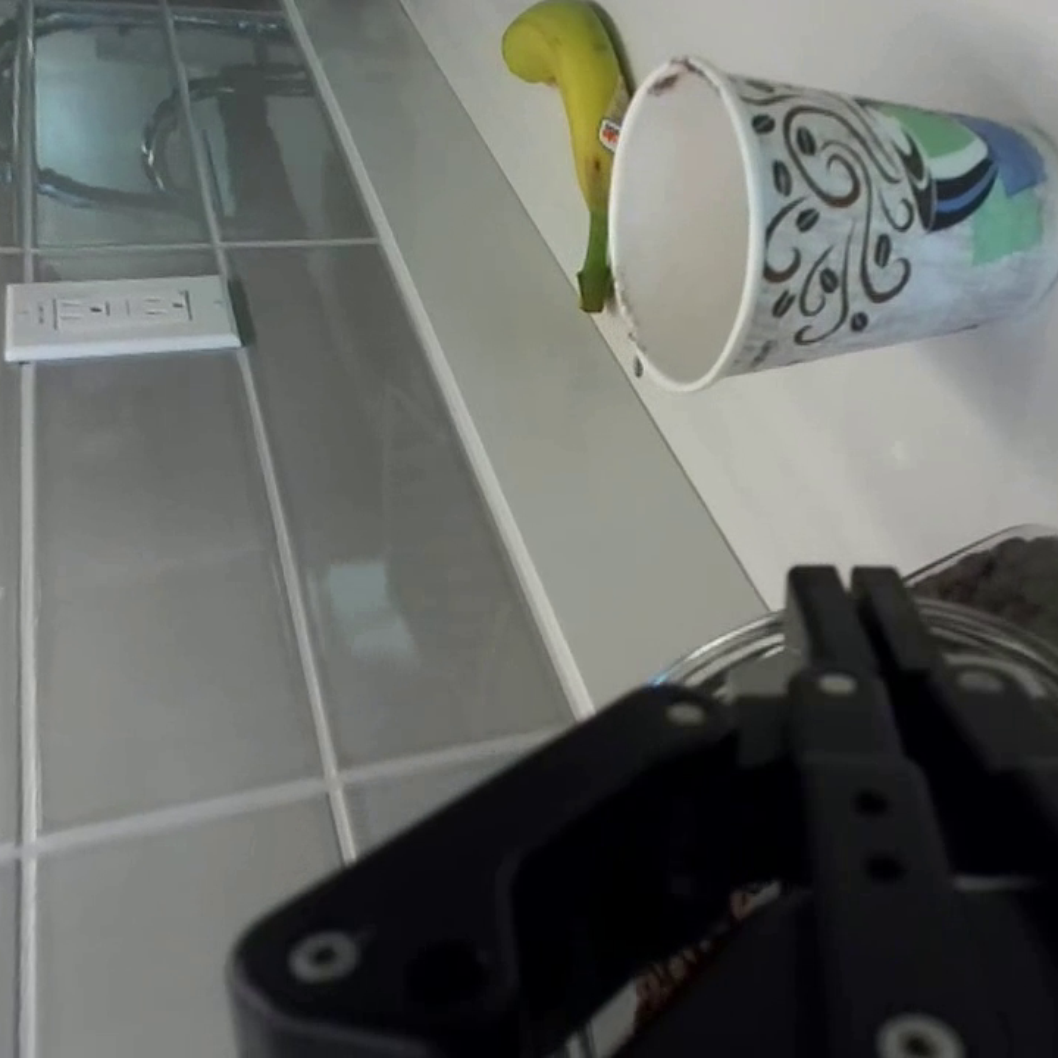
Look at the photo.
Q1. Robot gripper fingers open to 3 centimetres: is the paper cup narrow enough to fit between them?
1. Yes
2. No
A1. 2

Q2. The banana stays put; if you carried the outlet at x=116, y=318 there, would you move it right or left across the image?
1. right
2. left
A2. 1

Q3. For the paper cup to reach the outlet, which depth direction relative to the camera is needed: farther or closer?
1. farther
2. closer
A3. 1

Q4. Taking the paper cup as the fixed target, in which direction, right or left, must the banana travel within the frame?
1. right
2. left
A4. 1

